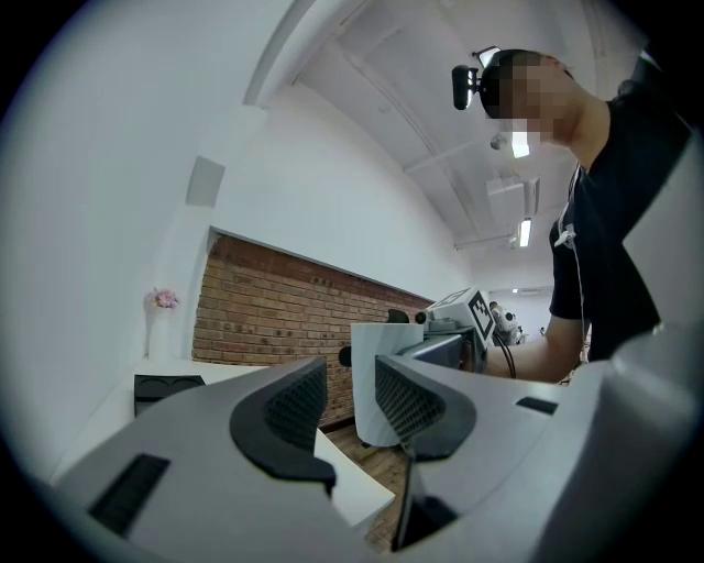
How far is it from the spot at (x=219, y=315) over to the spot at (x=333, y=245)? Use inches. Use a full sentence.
The 3D distance between the spot at (x=219, y=315) and the spot at (x=333, y=245) comes to 31.7 in.

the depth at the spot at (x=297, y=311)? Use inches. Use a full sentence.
The camera is separated from the spot at (x=297, y=311) by 41.0 in.

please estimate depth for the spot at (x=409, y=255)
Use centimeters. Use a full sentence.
From the lens, the spot at (x=409, y=255) is about 175.9 cm away.

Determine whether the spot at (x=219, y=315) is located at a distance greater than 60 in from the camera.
No.

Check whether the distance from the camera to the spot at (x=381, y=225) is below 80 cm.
No.

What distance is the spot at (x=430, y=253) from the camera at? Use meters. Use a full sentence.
From the viewpoint of this photo, the spot at (x=430, y=253) is 2.157 m away.

